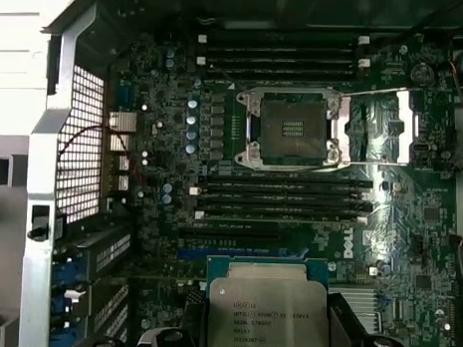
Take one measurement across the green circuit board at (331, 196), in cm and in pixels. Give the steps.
Real size: about 28.7 cm
Edges: (130, 194), (454, 198)
Size in pixels = sqrt((454 - 130)^2 + (198 - 194)^2) = 324 px
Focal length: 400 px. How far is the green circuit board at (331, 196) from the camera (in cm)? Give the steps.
Depth = focal length * real size / size in pixels = 400 * 28.7 / 324 = 35.4 cm
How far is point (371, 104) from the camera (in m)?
0.35
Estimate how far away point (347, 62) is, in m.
0.35
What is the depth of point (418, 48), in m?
0.35
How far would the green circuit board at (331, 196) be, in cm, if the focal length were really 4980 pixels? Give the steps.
Depth = focal length * real size / size in pixels = 4980 * 28.7 / 324 = 441.1 cm
